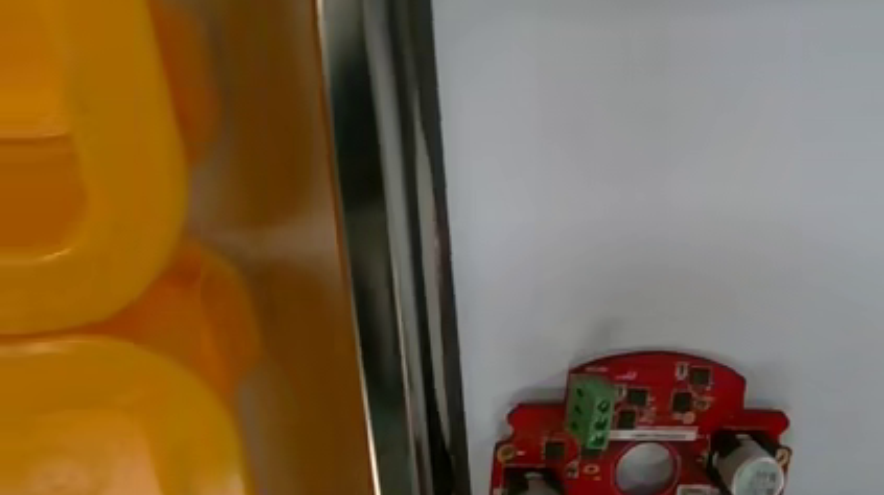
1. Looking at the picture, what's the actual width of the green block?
My estimate is 0.013 meters.
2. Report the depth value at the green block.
0.230 meters from the camera.
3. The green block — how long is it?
Approximately 0.021 meters.
